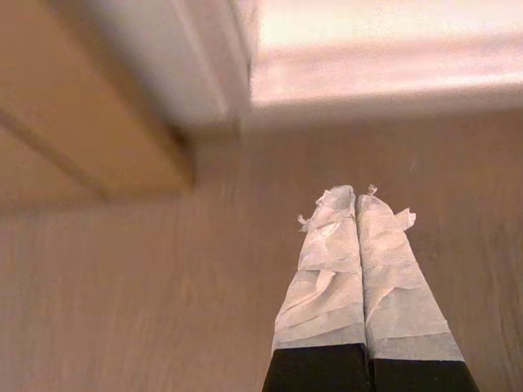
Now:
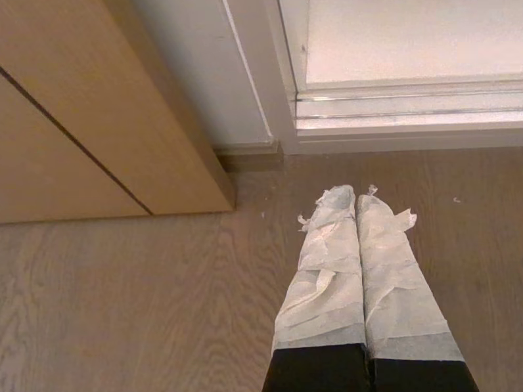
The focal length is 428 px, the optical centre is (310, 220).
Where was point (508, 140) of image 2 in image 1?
[462, 103]
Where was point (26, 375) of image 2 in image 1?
out of view
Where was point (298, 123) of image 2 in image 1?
[253, 95]
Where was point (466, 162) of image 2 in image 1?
[423, 127]
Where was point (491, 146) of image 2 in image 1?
[446, 109]
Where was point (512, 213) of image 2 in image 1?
[468, 175]
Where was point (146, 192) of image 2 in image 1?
[98, 176]
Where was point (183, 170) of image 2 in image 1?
[135, 152]
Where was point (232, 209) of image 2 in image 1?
[190, 186]
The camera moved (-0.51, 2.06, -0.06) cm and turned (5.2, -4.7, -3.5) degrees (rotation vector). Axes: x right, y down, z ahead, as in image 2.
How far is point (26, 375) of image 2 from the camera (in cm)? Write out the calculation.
Same point in image 1: out of view, so can't triangulate
Depth ~ 69.6 cm
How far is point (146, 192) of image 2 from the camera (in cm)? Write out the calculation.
Same point in image 1: (98, 176)
Lens distortion: small
Without the rotation = (98, 176) rotated by (-5.2, 4.7, 3.5) degrees = (143, 205)
Disparity in y = 205 - 192 = 13 px
Pixels from centre = 205 - 220 = -15 px
Depth = (focal length * move down - pixels from centre * move ahead) / disparity = (428 * 2.06 - (-15) * (-0.06)) / 13 = (881.68 - 0.9) / 13 = 880.78 / 13 = 67.8 cm
